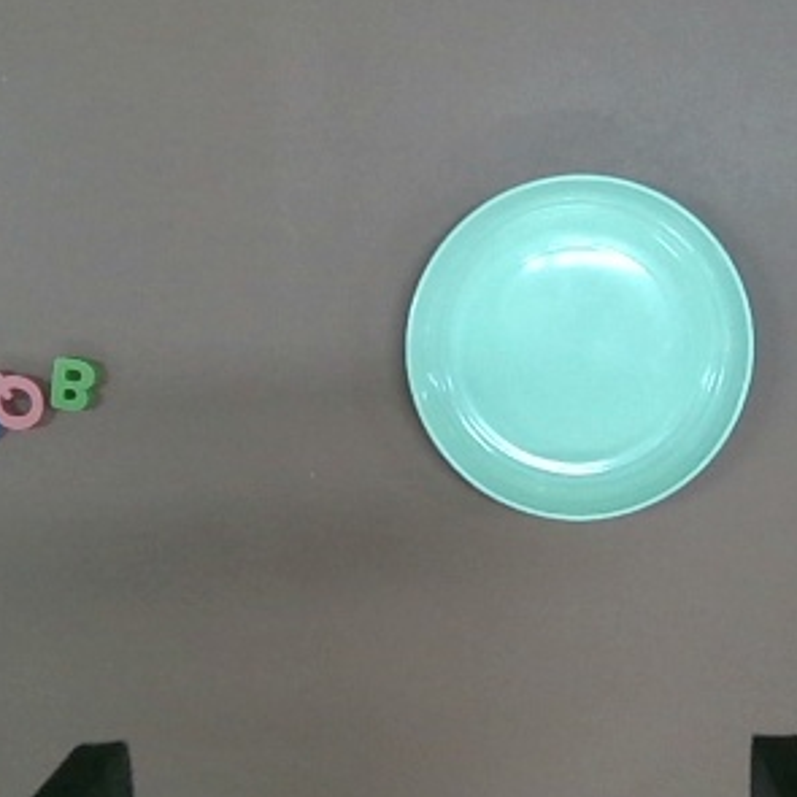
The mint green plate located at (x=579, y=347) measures 19.8 cm across.
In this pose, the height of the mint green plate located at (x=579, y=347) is 1.9 cm.
